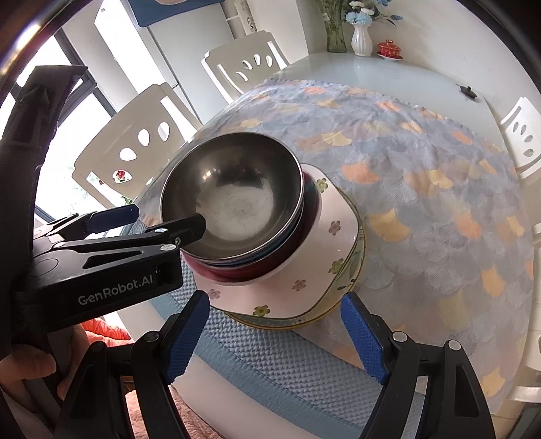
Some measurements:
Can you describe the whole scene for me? A stack of bowls sits on plates on a table covered with a patterned blue-grey cloth. Pale chairs with oval holes in their backs stand around the table, and there are flowers in a vase at the far end. Black gripper parts reach in from the left and bottom of the view.
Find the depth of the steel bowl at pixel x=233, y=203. About 19.3 cm
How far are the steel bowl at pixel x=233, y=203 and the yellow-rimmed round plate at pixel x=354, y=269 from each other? About 13.8 cm
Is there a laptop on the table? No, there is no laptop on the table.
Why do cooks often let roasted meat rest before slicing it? Resting helps the meat keep more of its juices when it is cut.
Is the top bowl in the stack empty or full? The top bowl is empty.
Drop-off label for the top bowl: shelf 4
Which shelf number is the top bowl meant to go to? It is meant to go to shelf 4.
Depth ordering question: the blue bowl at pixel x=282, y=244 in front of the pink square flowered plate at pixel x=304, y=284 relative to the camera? Yes
